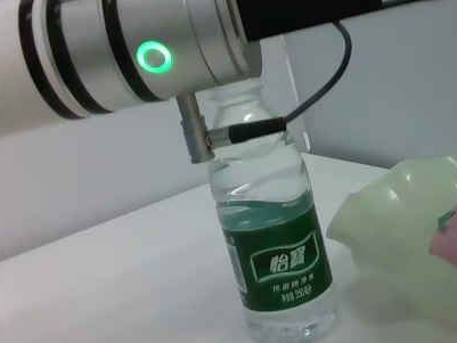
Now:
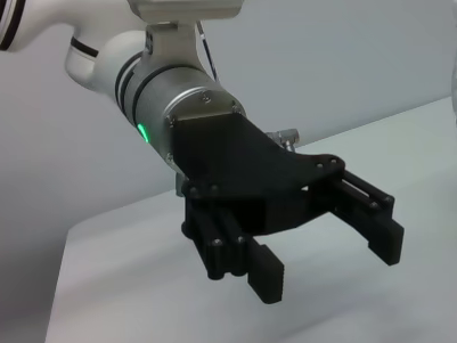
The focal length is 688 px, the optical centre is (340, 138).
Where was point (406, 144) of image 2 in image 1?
[176, 231]
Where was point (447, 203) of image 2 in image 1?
[216, 300]
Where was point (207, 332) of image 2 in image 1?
out of view
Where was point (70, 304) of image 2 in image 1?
out of view
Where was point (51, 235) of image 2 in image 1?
out of view
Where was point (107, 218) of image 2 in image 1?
out of view
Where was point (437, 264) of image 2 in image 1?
out of view
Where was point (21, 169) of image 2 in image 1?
out of view
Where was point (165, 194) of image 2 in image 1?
out of view
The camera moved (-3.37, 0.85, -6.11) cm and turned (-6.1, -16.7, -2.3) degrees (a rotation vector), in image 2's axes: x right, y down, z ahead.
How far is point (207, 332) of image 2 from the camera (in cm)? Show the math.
Match in image 1: out of view, so can't triangulate
Depth: about 48.6 cm
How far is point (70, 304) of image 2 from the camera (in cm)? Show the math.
Match in image 1: out of view, so can't triangulate
Depth: about 59.1 cm
